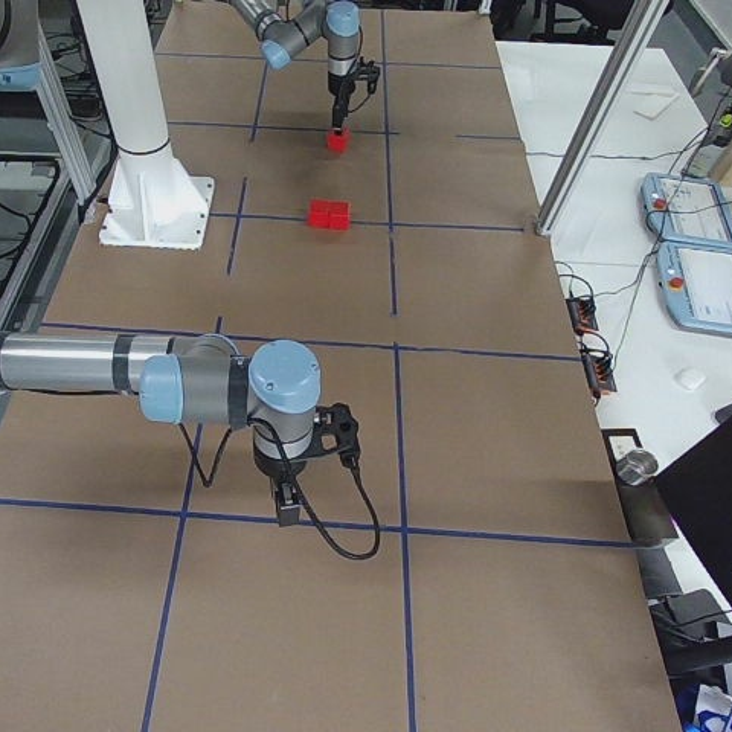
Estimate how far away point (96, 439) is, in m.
1.115
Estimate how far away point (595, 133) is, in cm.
119.1
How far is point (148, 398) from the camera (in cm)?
59.9
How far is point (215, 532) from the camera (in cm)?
100.7
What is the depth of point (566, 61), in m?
2.168
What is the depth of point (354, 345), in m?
1.245
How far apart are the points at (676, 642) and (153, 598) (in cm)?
91.0
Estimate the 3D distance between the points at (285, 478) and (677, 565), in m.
0.847
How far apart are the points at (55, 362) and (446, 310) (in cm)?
89.0
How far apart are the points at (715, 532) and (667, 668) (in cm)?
22.7
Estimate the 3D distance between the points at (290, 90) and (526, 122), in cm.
81.1
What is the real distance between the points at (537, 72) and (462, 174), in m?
0.854
